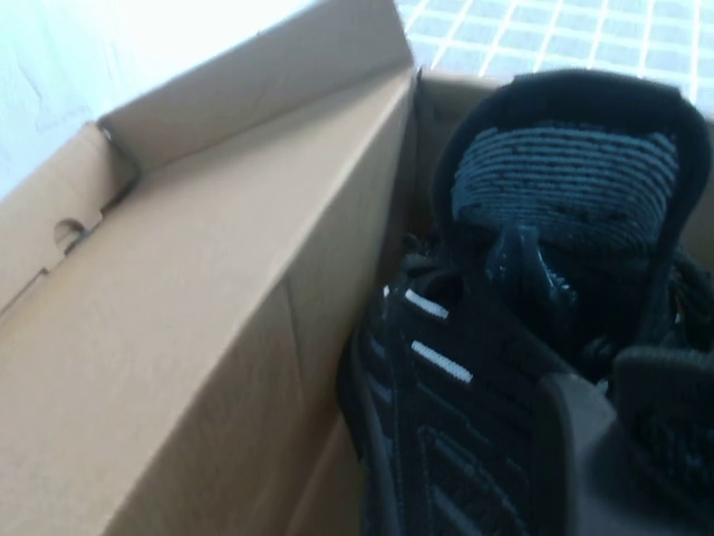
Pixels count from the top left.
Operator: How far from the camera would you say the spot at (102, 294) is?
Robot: Roughly 27.7 centimetres.
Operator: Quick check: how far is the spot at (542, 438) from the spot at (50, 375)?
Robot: Roughly 19.8 centimetres.
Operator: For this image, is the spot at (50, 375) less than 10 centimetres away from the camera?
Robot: Nope.
